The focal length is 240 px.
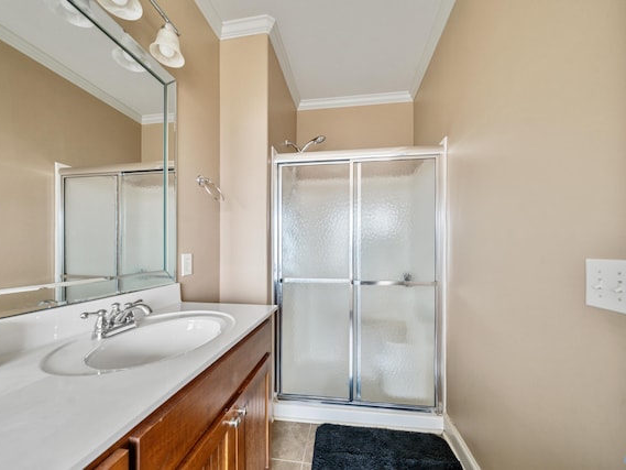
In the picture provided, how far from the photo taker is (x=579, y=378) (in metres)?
0.60

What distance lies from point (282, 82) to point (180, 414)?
2.06 metres

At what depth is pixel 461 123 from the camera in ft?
4.09

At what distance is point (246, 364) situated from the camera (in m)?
0.87

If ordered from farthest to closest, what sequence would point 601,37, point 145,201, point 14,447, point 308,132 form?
point 308,132 → point 145,201 → point 601,37 → point 14,447

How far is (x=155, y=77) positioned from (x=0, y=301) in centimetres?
100

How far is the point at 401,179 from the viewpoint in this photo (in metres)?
1.60

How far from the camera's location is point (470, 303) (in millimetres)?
1166

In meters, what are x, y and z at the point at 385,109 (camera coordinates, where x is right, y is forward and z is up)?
(0.71, 2.35, 1.22)

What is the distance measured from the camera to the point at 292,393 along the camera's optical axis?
65.9 inches

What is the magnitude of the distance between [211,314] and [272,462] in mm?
973

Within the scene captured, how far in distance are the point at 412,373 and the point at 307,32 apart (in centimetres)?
236

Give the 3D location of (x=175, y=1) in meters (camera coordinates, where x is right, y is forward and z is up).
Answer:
(-0.67, 1.21, 1.14)

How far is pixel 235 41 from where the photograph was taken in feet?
5.16

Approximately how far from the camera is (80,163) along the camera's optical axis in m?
0.82

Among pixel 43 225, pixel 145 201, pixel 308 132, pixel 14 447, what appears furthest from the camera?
pixel 308 132

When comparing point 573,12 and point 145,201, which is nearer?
point 573,12

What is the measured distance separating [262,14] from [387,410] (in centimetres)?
258

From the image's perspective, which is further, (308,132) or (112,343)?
(308,132)

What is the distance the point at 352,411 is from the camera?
1564 millimetres

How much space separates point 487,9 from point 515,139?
618 millimetres

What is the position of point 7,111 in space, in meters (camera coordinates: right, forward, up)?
(-0.80, 0.66, 0.32)

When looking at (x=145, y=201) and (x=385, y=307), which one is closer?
(x=145, y=201)
